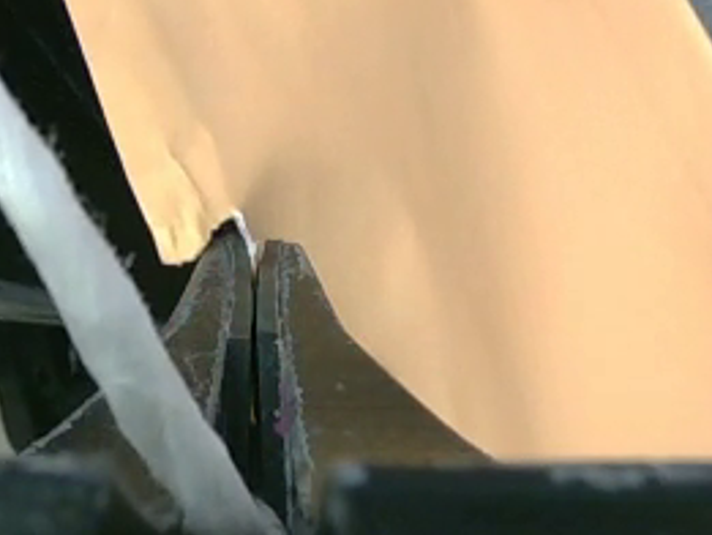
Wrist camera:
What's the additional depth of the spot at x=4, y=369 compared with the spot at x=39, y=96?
around 0.056 m
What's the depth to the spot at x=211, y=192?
around 0.145 m
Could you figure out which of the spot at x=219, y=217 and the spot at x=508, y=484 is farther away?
the spot at x=219, y=217
